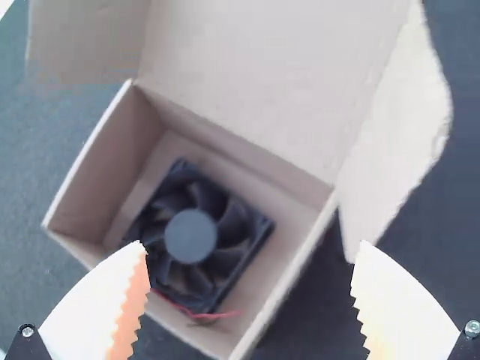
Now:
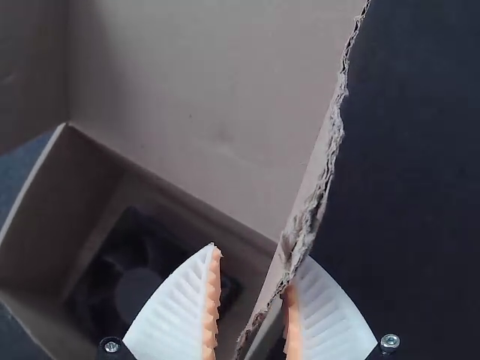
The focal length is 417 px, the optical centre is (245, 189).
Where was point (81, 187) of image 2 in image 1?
[133, 141]
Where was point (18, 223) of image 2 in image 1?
[82, 173]
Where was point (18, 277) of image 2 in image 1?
[74, 224]
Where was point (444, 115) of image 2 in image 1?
hidden
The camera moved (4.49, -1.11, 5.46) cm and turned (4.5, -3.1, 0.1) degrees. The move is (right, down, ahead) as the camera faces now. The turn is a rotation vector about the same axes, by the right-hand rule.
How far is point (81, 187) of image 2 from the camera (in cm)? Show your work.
Same point in image 1: (133, 141)
Lens distortion: too large to triangulate
Depth by eye ~ 27.7 cm
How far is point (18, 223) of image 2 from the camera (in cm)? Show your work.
Same point in image 1: (82, 173)
Lens distortion: too large to triangulate
Depth by eye ~ 23.0 cm
